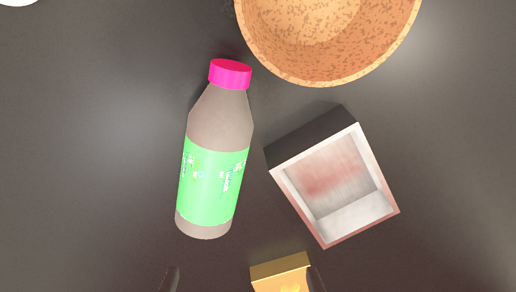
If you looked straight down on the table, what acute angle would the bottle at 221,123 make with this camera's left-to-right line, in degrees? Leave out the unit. 77
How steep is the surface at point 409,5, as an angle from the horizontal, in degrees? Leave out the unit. 82
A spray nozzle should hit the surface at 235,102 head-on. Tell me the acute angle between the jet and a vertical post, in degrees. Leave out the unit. 33
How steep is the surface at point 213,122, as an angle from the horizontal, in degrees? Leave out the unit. 31
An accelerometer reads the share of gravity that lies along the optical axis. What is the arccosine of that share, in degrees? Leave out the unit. 29
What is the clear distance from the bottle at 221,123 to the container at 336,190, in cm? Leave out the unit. 2
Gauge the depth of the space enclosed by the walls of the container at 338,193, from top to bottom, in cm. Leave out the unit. 3
